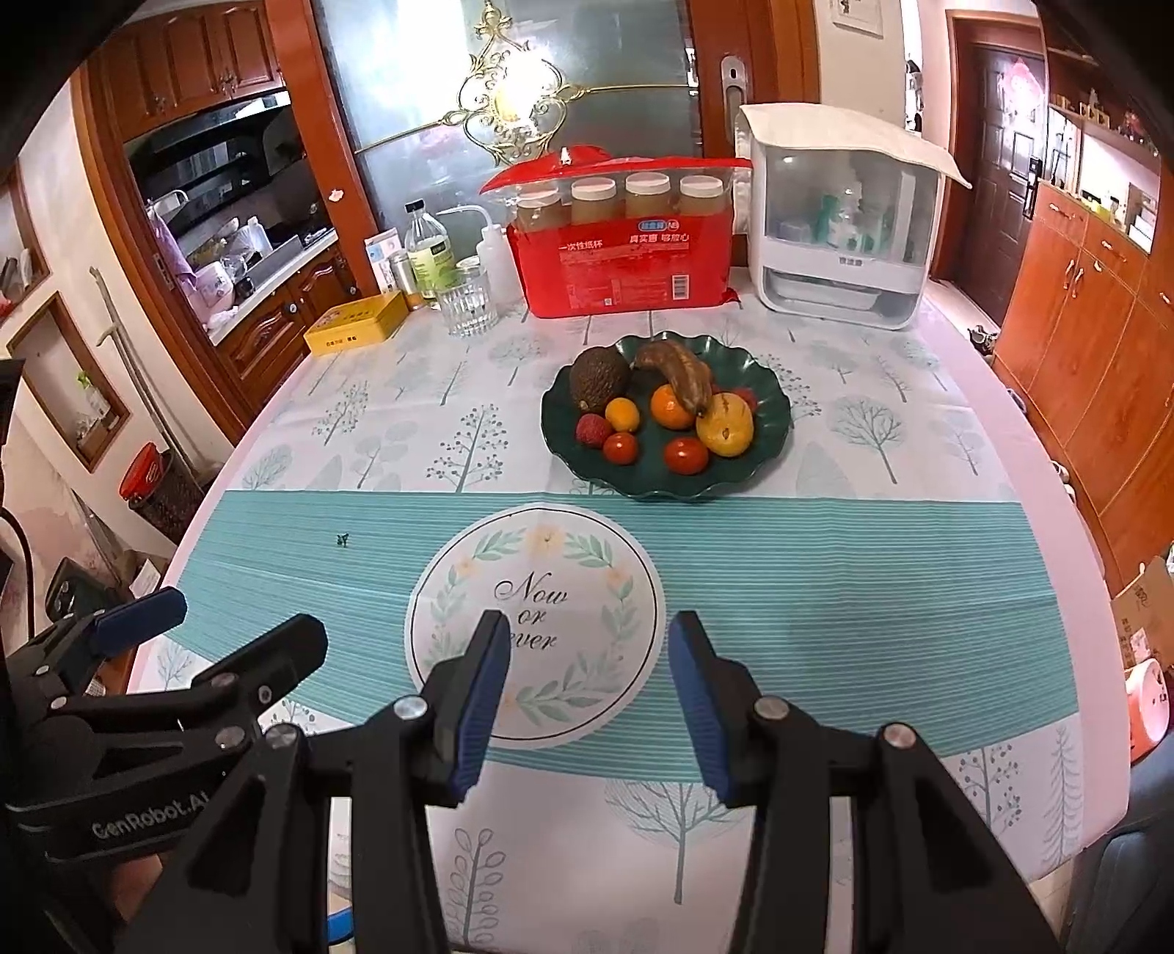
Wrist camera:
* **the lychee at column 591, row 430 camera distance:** 40.2 cm
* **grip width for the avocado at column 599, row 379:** 6.7 cm
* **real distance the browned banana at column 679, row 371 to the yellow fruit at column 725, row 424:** 5.9 cm
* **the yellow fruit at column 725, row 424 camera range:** 36.1 cm
